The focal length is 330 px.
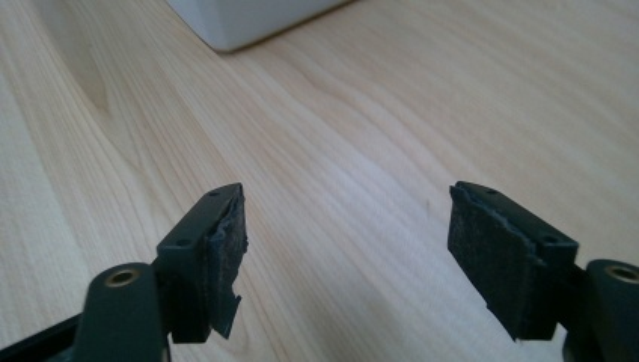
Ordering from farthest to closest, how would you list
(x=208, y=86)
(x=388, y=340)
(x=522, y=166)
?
(x=208, y=86), (x=522, y=166), (x=388, y=340)

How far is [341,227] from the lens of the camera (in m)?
0.152

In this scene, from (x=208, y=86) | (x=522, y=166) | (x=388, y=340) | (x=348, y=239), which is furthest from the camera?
(x=208, y=86)

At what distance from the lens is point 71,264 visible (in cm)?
14.1

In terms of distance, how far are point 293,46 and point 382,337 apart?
179mm

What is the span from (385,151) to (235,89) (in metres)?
0.095

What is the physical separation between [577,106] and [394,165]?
0.122 metres

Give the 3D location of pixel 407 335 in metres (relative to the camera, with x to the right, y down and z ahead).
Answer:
(0.035, 0.061, 0.129)

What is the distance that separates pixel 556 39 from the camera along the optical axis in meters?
0.222

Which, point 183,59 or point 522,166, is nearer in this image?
point 522,166

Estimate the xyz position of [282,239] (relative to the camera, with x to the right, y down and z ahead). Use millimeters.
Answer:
(-16, 26, 148)

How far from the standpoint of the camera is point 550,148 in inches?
6.97

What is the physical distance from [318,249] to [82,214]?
0.112 metres

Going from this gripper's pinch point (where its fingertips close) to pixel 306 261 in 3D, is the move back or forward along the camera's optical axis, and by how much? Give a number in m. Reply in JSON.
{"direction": "forward", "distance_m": 0.031}

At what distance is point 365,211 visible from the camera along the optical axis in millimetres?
156

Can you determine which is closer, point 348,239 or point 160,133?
point 348,239

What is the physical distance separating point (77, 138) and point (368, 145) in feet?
0.514

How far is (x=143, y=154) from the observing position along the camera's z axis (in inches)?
6.70

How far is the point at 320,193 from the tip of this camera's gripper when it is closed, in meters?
0.048

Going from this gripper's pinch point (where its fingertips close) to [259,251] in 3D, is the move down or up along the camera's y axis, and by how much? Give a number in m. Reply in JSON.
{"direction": "down", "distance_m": 0.025}

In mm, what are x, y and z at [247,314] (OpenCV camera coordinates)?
(-29, 54, 132)

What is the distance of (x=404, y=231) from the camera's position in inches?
5.95

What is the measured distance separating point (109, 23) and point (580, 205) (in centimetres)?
30.8

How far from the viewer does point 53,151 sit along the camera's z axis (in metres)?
0.171

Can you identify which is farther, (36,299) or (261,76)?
(261,76)

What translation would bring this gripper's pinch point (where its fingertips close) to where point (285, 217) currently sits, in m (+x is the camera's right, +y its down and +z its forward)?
(-0.024, 0.011, 0.041)

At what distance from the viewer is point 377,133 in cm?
18.0
